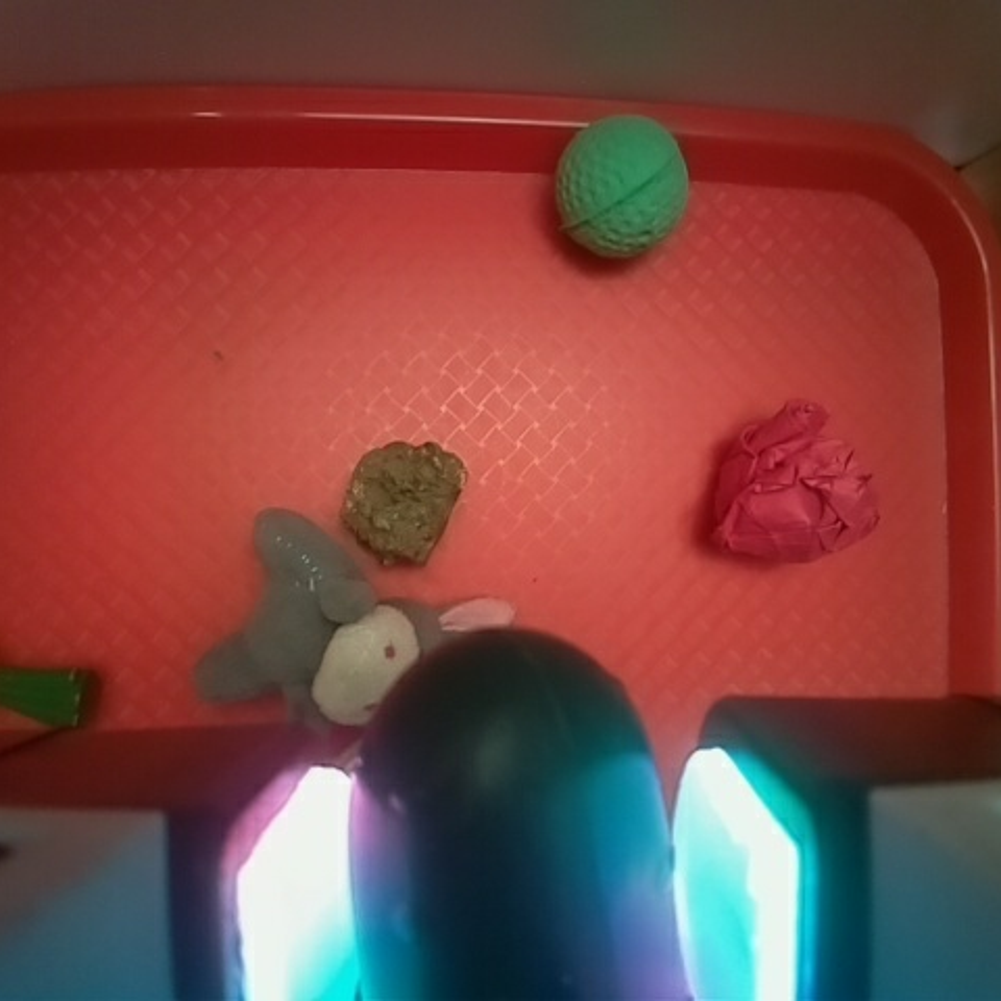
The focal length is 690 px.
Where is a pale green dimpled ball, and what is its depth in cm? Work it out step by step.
Position in the image: (618, 184)
Edge pixels: (622, 115), (622, 257)
Span in pixels = 257 − 115 = 142 px
Actual span ≈ 3.9 cm
Depth = focal length × actual span / span in pixels = 690 × 3.9 / 142 = 19.0 cm
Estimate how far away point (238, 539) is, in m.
0.205
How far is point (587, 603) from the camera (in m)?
0.221
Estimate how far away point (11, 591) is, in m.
0.196
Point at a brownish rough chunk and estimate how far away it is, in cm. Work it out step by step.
Position in the image: (405, 497)
Edge pixels: (374, 555), (424, 443)
Span in pixels = √((424 − 374)² + (555 − 443)²) = 123 px
Actual span ≈ 3.4 cm
Depth = focal length × actual span / span in pixels = 690 × 3.4 / 123 = 19.1 cm
